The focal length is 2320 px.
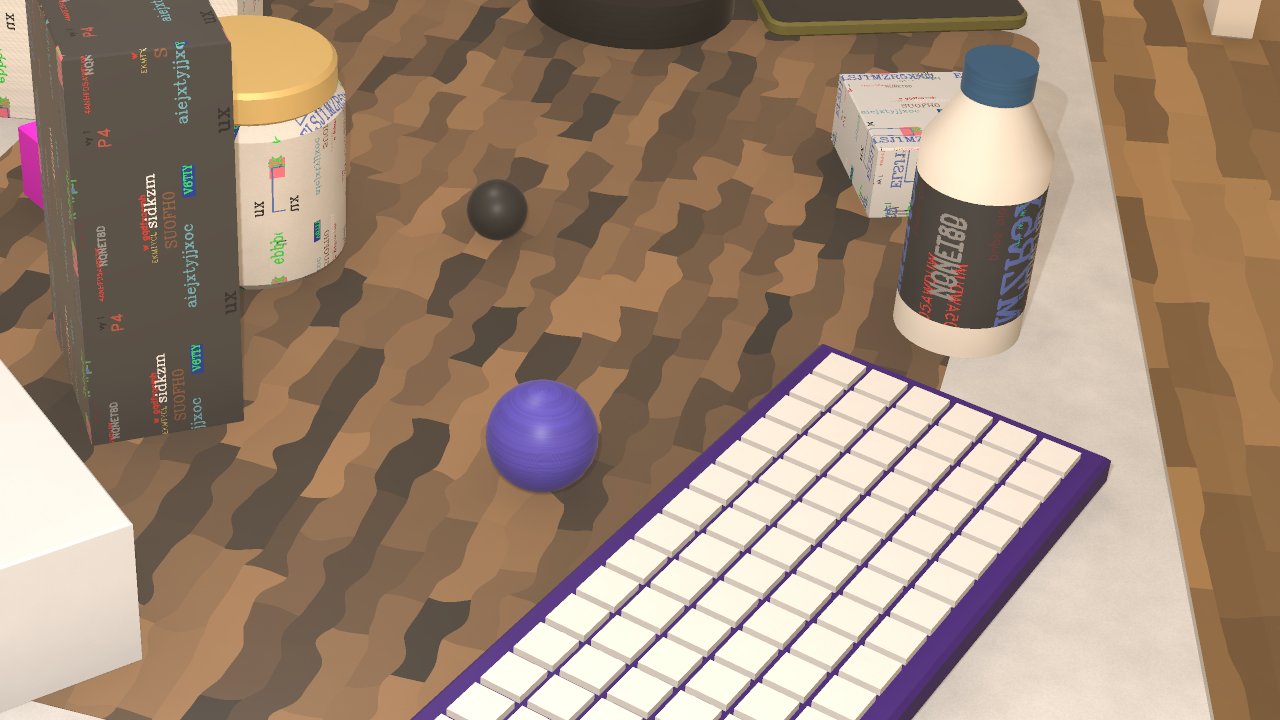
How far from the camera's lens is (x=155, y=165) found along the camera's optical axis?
32.69 inches

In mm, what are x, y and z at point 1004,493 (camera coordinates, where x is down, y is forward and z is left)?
(50, 875, -138)

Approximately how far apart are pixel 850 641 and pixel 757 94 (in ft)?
1.416

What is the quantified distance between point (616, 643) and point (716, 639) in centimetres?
3.5

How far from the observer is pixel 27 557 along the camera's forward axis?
0.740 meters

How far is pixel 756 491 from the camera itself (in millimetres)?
866

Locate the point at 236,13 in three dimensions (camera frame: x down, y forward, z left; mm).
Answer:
(-158, 1056, 184)

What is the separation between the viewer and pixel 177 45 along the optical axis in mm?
809

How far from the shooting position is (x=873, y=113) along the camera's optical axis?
107.7 cm

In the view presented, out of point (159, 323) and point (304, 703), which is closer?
point (304, 703)

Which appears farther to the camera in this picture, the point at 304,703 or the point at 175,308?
the point at 175,308

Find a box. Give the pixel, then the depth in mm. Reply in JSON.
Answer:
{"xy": [140, 210], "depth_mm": 838}

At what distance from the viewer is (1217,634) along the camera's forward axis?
2.237m

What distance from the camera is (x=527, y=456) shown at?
0.858m

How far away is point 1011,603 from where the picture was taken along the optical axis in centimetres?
84.9

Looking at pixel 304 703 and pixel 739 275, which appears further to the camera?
pixel 739 275

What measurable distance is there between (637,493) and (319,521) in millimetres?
122

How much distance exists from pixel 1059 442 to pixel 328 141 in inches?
12.73
